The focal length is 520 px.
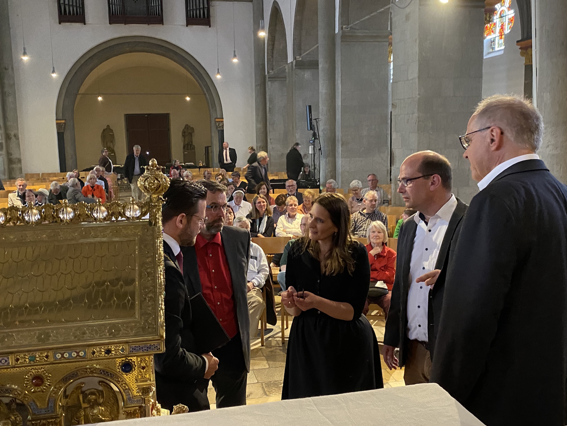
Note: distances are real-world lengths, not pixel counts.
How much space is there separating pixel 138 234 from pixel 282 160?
17.4m

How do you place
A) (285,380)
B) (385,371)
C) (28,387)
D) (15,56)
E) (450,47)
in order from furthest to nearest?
(15,56) → (450,47) → (385,371) → (285,380) → (28,387)

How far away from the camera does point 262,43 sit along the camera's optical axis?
19.3 metres

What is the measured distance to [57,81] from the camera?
18.5 metres

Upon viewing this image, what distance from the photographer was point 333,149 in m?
12.1

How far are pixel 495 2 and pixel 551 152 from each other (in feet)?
25.8

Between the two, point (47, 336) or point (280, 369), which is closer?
point (47, 336)

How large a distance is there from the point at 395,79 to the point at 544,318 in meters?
6.72

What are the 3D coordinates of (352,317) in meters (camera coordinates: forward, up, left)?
(2.51, -0.51, -0.33)

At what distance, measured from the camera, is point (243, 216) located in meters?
7.14

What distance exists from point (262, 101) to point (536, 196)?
18.7 m

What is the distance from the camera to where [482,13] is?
7.21 meters

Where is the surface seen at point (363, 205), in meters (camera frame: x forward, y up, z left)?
(7.69, 0.11, -1.18)

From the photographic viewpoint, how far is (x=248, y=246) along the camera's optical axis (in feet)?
9.32

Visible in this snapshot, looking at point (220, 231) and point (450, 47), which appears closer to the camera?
point (220, 231)

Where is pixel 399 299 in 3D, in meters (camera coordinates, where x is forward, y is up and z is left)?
(2.66, -0.44, -0.59)

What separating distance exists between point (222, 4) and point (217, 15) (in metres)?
0.44

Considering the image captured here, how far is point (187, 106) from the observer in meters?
27.1

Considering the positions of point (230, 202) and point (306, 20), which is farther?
point (306, 20)

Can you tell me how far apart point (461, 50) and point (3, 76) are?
16175 millimetres

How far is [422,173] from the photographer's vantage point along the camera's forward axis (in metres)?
2.50

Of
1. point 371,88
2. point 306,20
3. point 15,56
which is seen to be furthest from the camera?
point 15,56

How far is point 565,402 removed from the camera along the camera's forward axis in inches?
64.9
